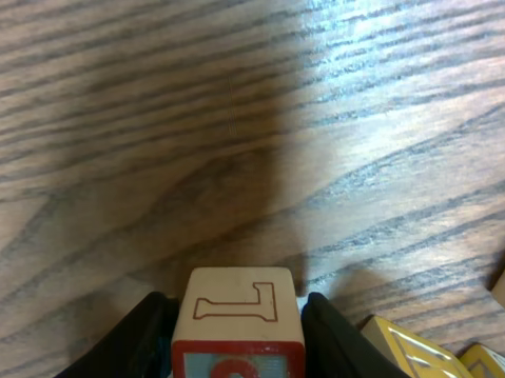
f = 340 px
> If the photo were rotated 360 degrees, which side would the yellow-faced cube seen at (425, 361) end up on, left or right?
right
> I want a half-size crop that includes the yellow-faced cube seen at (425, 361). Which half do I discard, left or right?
left
